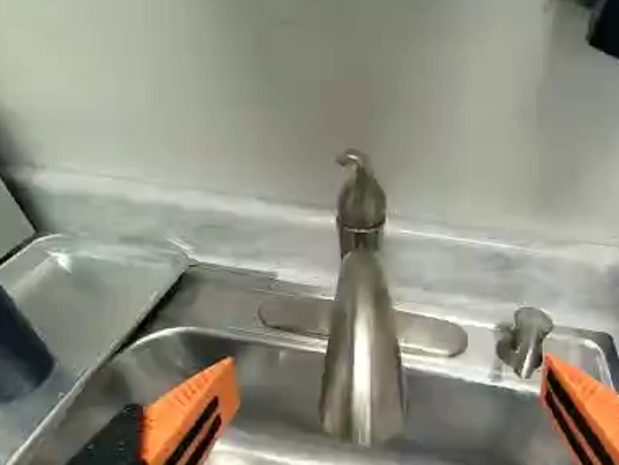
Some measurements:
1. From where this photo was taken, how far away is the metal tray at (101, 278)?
Around 59.3 cm
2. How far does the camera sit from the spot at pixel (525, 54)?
Around 35.0 cm
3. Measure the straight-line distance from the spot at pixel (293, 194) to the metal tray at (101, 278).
Around 29.3 cm
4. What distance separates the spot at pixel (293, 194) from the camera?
Around 52.9 cm
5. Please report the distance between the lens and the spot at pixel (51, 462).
Around 40.6 cm
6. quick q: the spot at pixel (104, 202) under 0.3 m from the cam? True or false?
False
